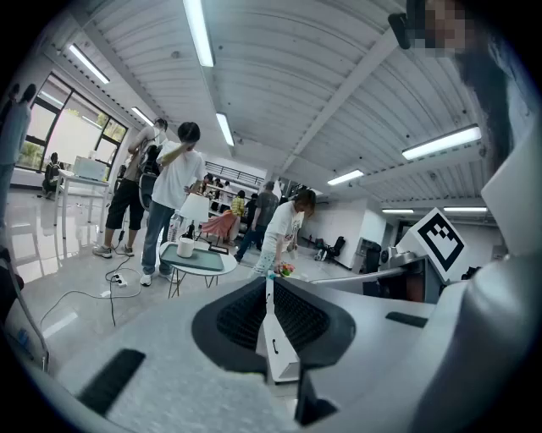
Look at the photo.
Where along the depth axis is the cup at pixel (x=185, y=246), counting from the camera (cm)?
60.5

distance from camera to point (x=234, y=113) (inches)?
88.0

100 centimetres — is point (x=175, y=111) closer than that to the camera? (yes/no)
no

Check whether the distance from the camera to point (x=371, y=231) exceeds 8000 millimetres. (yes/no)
no

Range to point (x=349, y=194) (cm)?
448.3

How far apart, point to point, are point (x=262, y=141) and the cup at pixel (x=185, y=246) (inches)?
131.4

